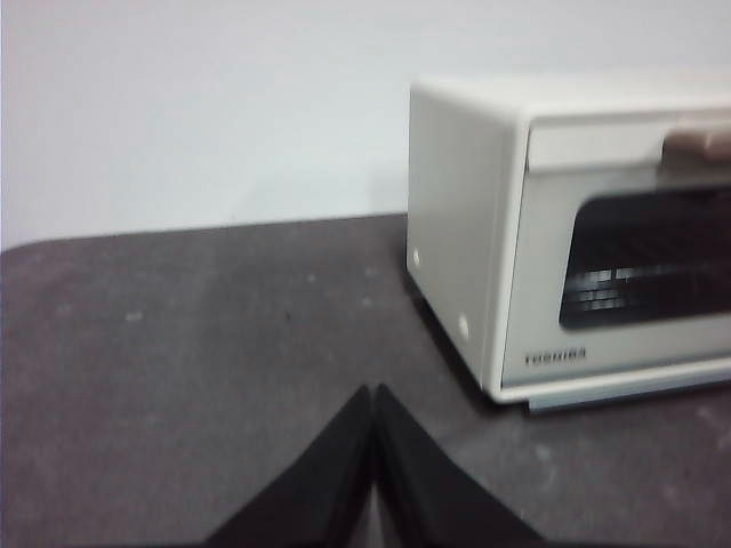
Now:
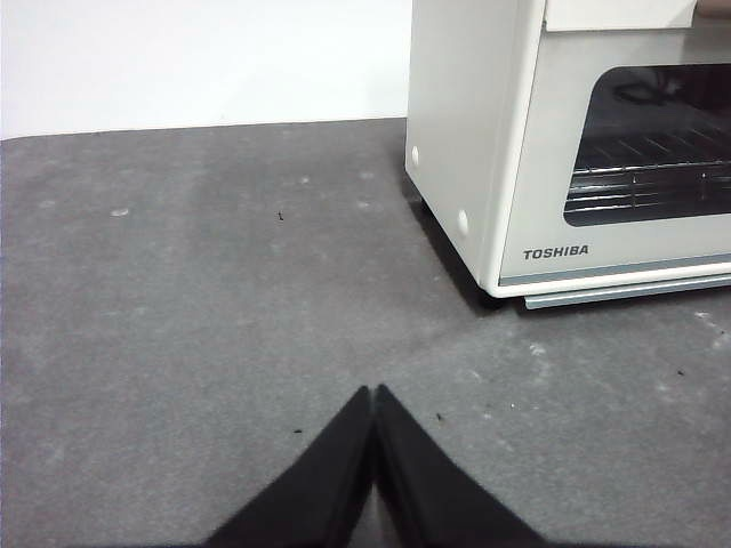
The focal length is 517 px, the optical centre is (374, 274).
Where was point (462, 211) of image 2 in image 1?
[462, 317]
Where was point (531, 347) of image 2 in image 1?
[537, 450]
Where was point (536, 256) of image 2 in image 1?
[536, 361]
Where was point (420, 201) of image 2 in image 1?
[423, 300]
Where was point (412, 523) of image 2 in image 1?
on the gripper
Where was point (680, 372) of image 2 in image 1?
[687, 474]
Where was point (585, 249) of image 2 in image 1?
[583, 353]
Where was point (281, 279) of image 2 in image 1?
[289, 382]
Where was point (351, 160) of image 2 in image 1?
[355, 257]
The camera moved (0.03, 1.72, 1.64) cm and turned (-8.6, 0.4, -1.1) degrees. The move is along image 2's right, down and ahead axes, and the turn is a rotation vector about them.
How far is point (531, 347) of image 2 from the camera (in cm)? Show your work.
In image 1: (537, 450)
Lens distortion: small
With the camera's turn undone = (537, 450) rotated by (8.6, -0.4, 1.1) degrees = (524, 370)
Disparity in y = 370 - 347 = 23 px
Pixels from centre = 370 - 274 = 96 px
Depth = (focal length × move down - pixels from centre × move ahead) / disparity = (517 × 1.72 - 96 × 1.64) / 23 = (889.24 - 157.44) / 23 = 731.8 / 23 = 31.8 cm
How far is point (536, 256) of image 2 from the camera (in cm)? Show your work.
In image 1: (536, 361)
Lens distortion: small
With the camera's turn undone = (536, 361) rotated by (8.6, -0.4, 1.1) degrees = (529, 285)
Disparity in y = 285 - 256 = 29 px
Pixels from centre = 285 - 274 = 11 px
Depth = (focal length × move down - pixels from centre × move ahead) / disparity = (517 × 1.72 - 11 × 1.64) / 29 = (889.24 - 18.04) / 29 = 871.2 / 29 = 30.0 cm
